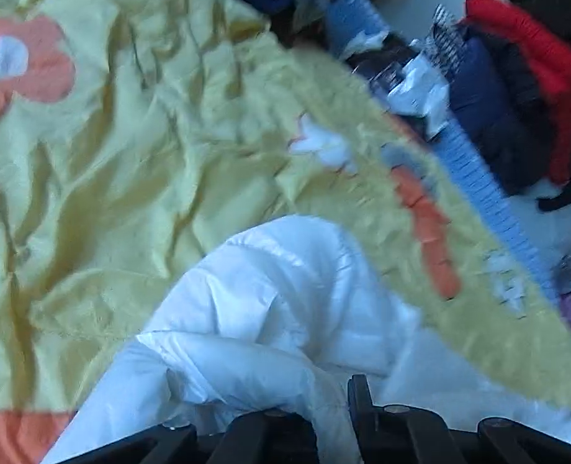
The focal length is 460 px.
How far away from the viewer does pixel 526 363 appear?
45.8cm

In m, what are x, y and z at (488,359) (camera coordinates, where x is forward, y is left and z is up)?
(0.396, -0.190, -0.119)

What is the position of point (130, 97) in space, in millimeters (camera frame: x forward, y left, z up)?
(243, 88, 76)

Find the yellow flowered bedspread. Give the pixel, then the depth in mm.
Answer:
[30,188], 181 mm

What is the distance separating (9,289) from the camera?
15.7 centimetres

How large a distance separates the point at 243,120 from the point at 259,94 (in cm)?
4.9

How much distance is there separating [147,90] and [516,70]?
4.327 ft

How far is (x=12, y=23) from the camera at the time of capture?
215 mm

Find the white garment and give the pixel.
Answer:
(267, 312)

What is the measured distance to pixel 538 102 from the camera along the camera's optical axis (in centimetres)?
119.5

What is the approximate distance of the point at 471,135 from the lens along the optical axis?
129.1 cm

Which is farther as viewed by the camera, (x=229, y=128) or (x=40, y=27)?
(x=229, y=128)

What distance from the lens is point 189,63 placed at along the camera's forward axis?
0.30m

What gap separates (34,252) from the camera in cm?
17.1

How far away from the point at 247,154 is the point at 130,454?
229 millimetres

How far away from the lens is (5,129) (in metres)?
0.19

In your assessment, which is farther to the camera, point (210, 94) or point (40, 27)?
point (210, 94)

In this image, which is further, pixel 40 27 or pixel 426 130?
pixel 426 130

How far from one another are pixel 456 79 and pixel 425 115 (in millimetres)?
797
